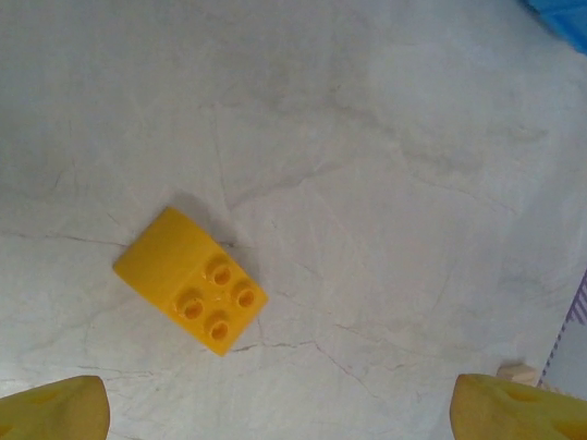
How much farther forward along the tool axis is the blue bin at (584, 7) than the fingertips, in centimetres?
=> Approx. 19.2 cm.
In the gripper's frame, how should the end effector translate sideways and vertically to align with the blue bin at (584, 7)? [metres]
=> Shift 0.167 m right and 0.083 m up.
